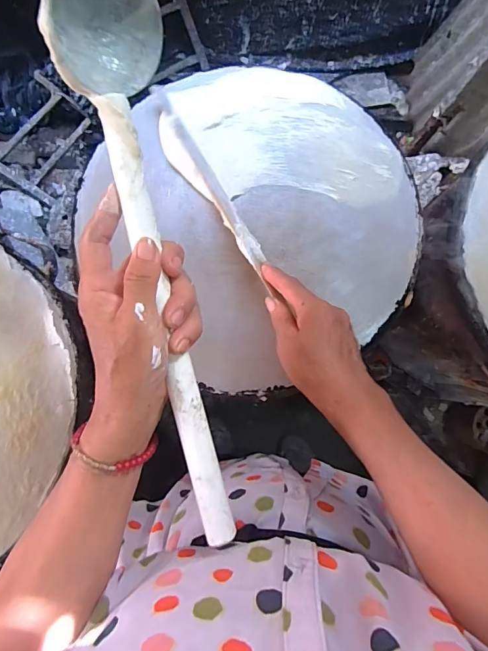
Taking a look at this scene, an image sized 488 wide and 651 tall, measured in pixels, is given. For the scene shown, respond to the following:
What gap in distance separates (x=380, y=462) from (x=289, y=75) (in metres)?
0.444

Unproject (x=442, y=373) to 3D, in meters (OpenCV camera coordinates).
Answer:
(0.298, 0.068, 0.647)

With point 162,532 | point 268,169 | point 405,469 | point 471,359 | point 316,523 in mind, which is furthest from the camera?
point 471,359

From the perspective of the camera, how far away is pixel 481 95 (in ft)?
3.389

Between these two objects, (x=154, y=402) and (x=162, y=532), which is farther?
(x=162, y=532)

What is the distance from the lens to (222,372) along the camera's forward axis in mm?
441

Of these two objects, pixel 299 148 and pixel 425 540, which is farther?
pixel 299 148

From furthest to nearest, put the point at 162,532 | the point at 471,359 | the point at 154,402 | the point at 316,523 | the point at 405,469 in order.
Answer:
the point at 471,359 → the point at 162,532 → the point at 316,523 → the point at 405,469 → the point at 154,402

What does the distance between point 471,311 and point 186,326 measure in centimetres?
34.1

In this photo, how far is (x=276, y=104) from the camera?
1.549 feet

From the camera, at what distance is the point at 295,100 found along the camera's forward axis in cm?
47.5

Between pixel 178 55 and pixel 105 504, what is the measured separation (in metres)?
1.489

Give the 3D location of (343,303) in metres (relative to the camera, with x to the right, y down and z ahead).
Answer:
(0.105, -0.027, 0.444)

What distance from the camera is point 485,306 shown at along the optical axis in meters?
0.453

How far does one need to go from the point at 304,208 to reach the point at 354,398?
225 mm

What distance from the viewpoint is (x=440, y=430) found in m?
0.944

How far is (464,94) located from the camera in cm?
102.3

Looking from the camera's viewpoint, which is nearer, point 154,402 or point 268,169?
point 154,402

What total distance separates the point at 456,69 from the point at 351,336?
3.711ft

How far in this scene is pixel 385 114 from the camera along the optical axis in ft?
4.513

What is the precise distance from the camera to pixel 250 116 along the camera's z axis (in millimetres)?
467

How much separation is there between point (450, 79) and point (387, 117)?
27.3 centimetres

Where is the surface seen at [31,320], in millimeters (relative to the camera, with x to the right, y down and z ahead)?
(-235, -8, 444)
